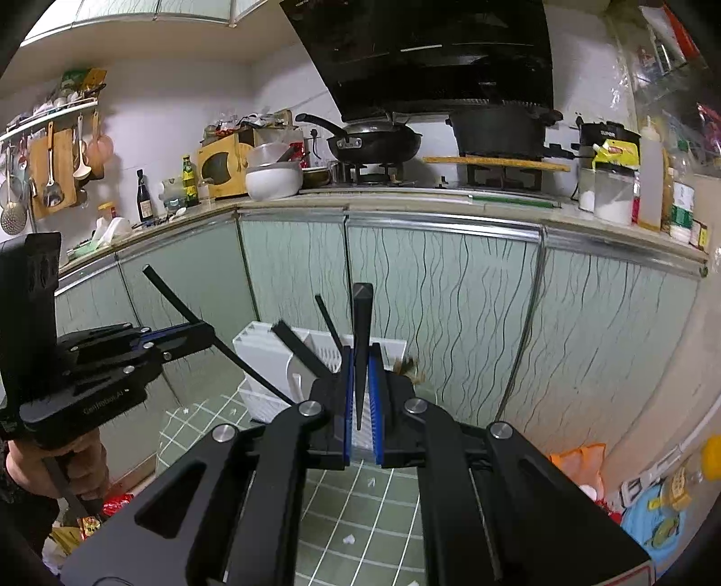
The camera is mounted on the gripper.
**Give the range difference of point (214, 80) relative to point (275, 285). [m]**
0.172 metres.

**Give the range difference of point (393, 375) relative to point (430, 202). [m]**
-0.430 metres.

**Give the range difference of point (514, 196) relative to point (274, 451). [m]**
0.447 metres.

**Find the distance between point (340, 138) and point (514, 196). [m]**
0.521 metres.

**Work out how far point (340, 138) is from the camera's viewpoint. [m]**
0.745 metres.

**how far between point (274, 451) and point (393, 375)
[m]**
0.054 metres.

